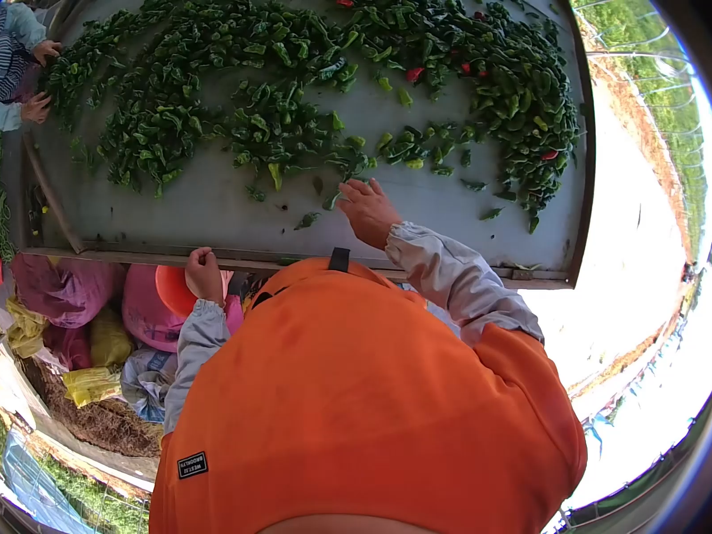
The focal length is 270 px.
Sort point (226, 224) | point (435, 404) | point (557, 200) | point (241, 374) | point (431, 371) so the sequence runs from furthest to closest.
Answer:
point (557, 200), point (226, 224), point (241, 374), point (431, 371), point (435, 404)

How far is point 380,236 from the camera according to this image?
462mm

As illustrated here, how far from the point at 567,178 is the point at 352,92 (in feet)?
2.332

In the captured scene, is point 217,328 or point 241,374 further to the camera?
point 217,328

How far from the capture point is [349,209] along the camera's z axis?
48.5cm

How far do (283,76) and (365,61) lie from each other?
17.7cm

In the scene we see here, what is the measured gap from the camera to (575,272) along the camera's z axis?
75.2cm

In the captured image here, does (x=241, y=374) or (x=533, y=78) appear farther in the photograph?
(x=533, y=78)

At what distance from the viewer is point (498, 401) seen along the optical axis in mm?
162

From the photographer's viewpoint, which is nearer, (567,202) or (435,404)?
(435,404)

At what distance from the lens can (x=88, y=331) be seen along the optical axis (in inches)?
38.13

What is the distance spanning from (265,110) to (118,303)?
1459 mm

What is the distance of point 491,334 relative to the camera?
0.272 meters

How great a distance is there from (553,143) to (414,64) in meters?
0.404

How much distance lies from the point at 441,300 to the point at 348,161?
33.0 centimetres

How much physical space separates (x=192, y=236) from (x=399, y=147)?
0.503 metres

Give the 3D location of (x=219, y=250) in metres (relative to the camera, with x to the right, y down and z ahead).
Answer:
(-0.314, -0.038, 0.578)

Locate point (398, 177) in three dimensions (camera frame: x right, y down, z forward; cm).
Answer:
(9.8, -19.7, 57.7)

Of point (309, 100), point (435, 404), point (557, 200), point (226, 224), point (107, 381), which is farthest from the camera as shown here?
point (107, 381)

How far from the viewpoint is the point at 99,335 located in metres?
1.017

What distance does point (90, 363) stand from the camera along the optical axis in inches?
34.50

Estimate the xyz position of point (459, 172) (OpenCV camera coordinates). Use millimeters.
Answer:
(250, -220, 587)

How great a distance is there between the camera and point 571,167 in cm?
64.2
